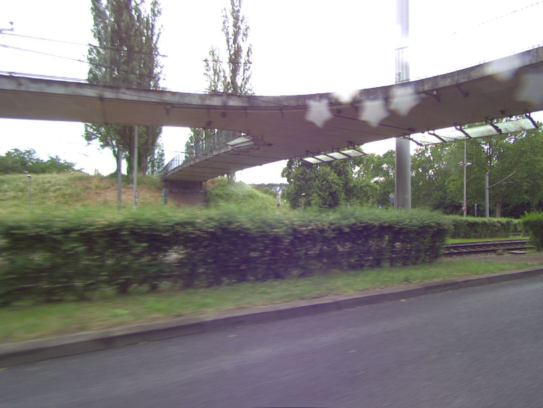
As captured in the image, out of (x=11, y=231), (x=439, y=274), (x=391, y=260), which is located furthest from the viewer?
(x=391, y=260)

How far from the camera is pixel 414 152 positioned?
67.8 metres

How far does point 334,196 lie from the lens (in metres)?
42.8

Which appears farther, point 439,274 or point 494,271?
point 494,271

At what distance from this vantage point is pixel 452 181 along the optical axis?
49142mm

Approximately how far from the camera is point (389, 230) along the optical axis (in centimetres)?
840

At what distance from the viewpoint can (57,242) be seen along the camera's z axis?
5.51 m

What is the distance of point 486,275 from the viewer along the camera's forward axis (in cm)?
680

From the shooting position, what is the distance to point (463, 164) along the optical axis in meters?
40.7

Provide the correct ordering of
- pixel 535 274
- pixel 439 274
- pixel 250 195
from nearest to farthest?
pixel 535 274 → pixel 439 274 → pixel 250 195

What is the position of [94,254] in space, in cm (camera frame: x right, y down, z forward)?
(-297, 81, 585)

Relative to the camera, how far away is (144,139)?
4417 cm

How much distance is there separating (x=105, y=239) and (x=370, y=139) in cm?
1515

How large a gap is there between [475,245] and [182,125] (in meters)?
15.1

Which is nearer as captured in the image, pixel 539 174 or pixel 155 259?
pixel 155 259

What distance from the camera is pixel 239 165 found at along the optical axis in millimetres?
30185

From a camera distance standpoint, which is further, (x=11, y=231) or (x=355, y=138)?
(x=355, y=138)

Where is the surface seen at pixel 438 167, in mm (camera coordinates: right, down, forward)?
(32488, -6749, 63034)

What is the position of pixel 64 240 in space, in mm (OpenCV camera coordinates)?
(-3121, 534, 5297)

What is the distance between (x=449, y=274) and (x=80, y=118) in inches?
528

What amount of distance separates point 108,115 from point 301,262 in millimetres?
9741

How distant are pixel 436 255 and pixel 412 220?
1925 mm

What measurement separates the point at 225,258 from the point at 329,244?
2528 mm
